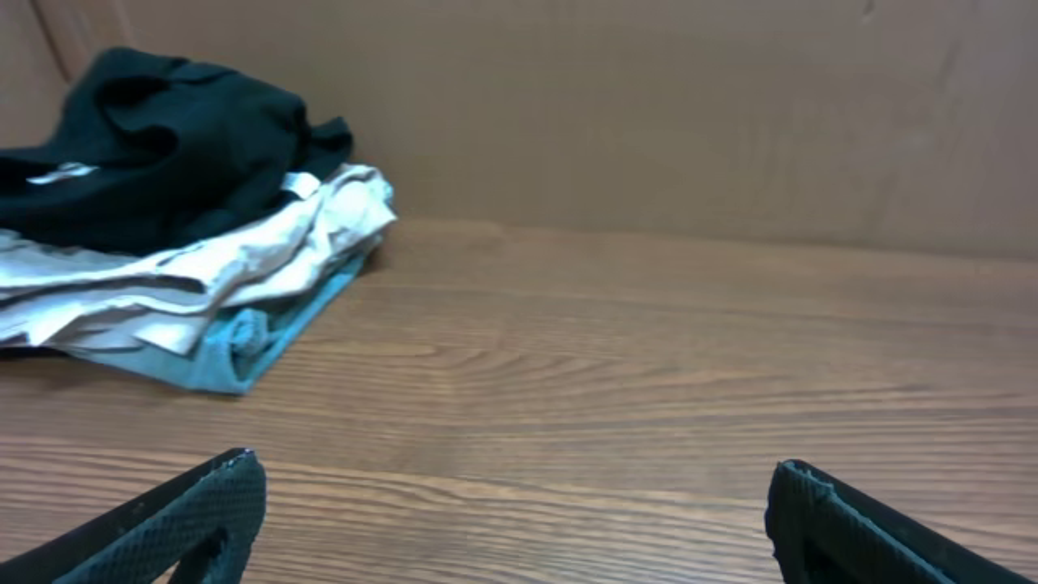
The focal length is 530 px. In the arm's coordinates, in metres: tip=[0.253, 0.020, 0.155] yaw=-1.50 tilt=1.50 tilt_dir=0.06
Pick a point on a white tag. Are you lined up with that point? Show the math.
White tag: at (300, 184)
Spot straight below the gripper: below the image
Error right in the image ~ -0.175 m
Error up in the image ~ 0.352 m
Image right, in the arm's axes = (cos(yaw), sin(yaw)) = (cos(-1.50), sin(-1.50)) = (0.071, -0.997)
Image up, in the arm's axes = (-sin(yaw), cos(yaw)) = (0.997, 0.071)
Move = error right * image right + error up * image up = -0.175 * (0.071, -0.997) + 0.352 * (0.997, 0.071) = (0.339, 0.199) m
New position = tip + move = (0.253, 0.020) + (0.339, 0.199) = (0.592, 0.219) m
Distance to move = sqrt(0.339**2 + 0.199**2) = 0.393 m
Lined up (within 0.02 m)? 0.393 >= 0.02, so no
